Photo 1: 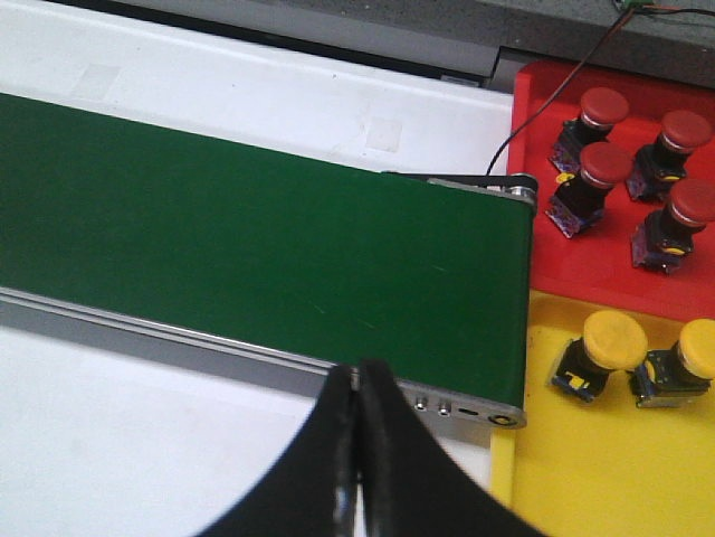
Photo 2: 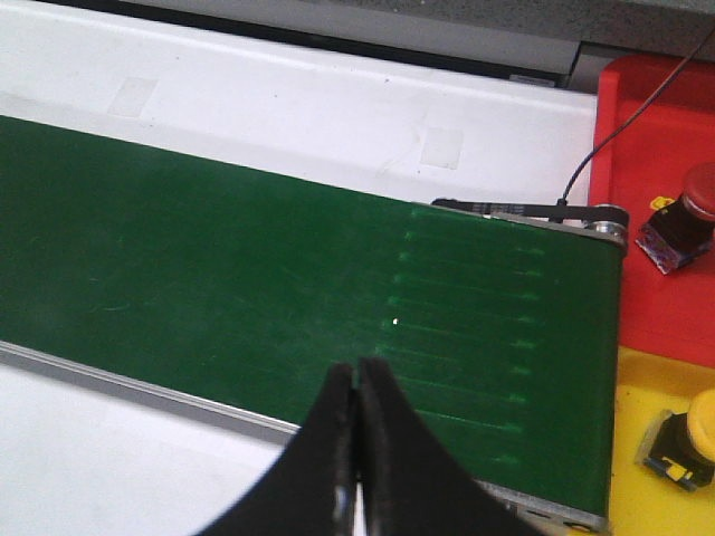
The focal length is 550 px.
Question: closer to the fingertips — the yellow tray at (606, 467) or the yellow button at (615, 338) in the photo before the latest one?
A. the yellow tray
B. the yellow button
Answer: B

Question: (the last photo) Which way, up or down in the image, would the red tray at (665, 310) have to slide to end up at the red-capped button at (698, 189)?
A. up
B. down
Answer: A

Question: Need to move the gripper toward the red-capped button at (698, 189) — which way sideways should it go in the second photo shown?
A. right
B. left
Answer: A

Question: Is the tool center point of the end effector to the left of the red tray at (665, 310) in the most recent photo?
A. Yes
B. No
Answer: A

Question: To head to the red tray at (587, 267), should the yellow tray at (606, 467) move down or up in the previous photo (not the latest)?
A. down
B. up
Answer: B

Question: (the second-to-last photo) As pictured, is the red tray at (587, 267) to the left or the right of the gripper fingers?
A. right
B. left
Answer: A

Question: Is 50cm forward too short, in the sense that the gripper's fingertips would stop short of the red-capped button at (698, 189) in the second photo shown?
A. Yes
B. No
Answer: B

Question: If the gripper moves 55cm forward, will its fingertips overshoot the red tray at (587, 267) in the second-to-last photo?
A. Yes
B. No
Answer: A

